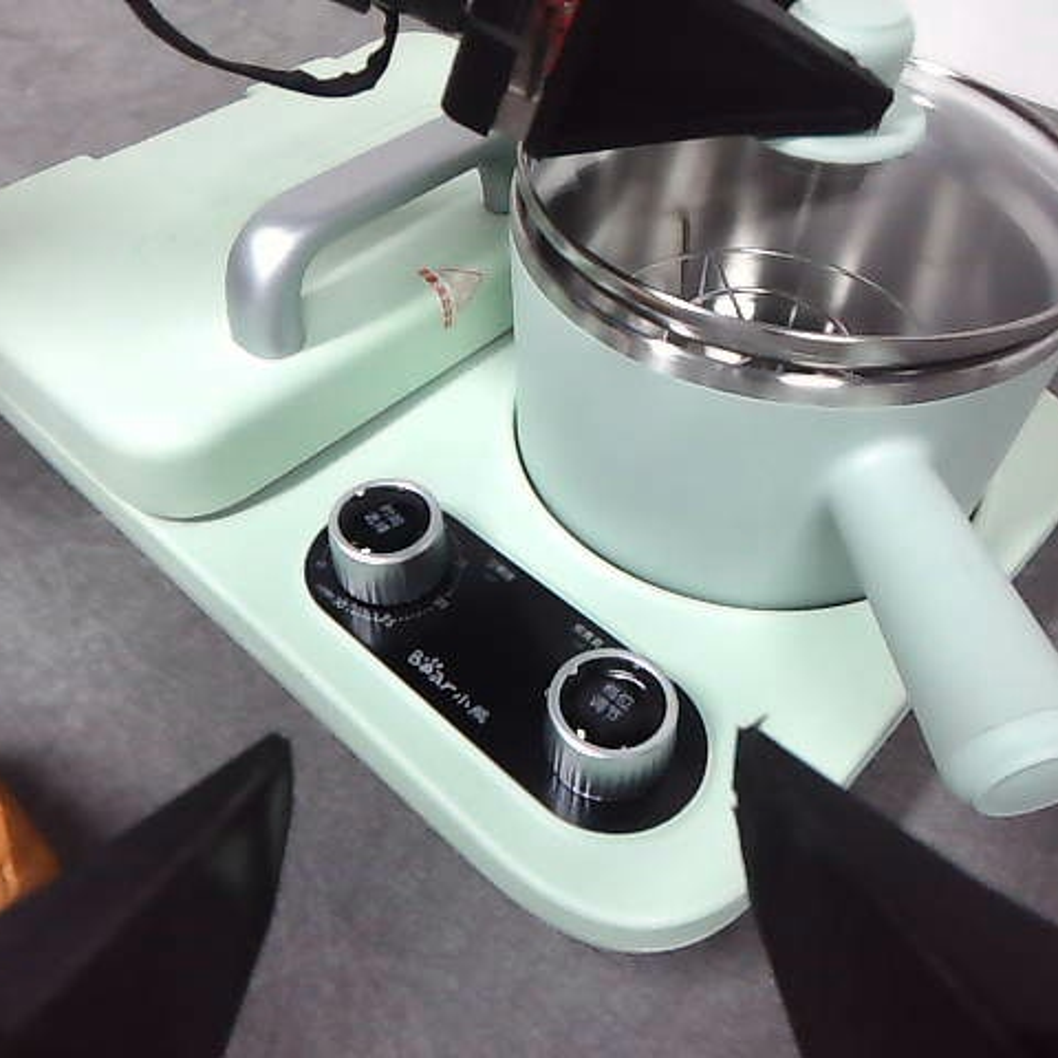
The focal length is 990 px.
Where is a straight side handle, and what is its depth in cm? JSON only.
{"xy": [957, 640], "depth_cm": 20.6}
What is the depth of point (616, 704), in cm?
24.7
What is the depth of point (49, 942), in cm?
7.7
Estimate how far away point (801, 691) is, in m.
0.27
